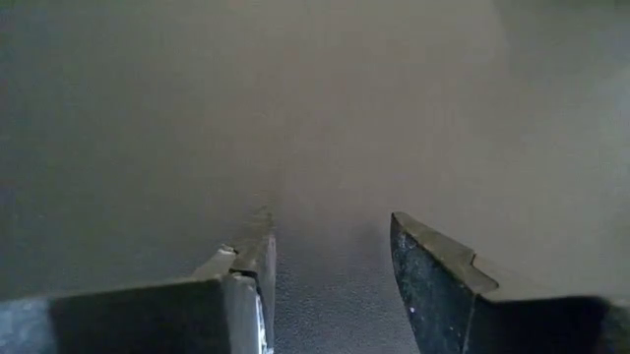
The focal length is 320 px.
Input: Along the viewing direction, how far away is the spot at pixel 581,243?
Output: Approximately 5.3 in.
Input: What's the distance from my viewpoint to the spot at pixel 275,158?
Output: Approximately 5.2 in.
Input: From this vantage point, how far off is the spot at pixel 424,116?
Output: Approximately 5.6 in.
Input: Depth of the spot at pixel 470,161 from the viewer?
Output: Approximately 5.5 in.
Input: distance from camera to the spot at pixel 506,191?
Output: Approximately 5.4 in.
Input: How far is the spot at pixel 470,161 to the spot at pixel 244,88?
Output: Approximately 4.0 in.
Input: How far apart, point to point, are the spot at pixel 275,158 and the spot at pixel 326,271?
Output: Approximately 1.9 in.
